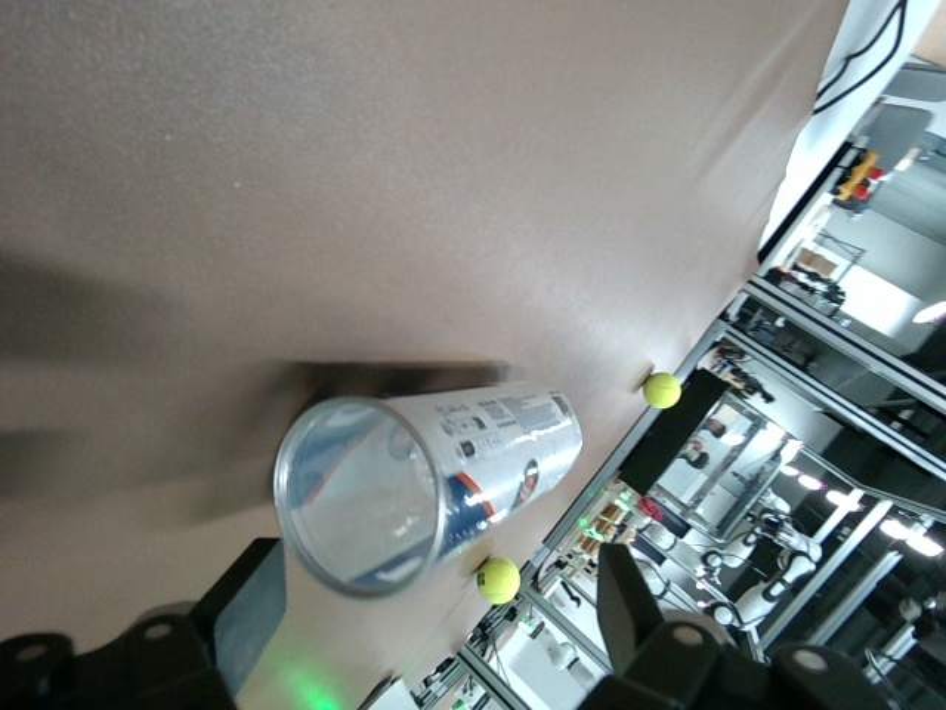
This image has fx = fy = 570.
Relative to where the gripper currently aims, the can at (389,484) lies 26 millimetres left and 6 millimetres up.
